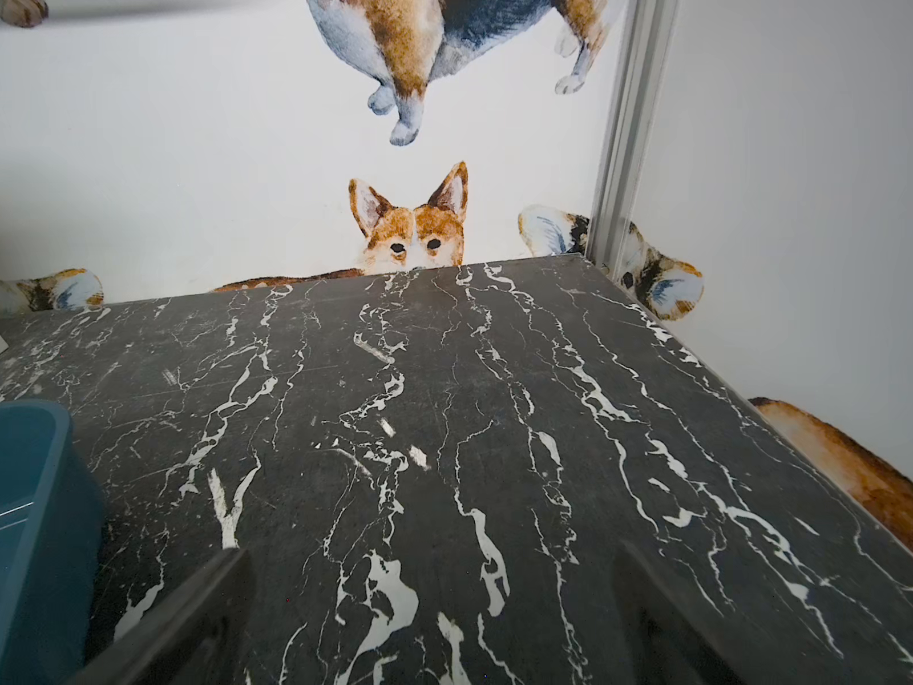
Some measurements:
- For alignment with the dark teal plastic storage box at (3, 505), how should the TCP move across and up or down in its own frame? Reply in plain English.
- The in-plane displacement from the gripper axis to the dark teal plastic storage box at (3, 505) amounts to 26.3cm to the left and 9.5cm down.
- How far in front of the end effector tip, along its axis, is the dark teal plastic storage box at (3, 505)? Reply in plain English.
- Roughly 10.3cm.
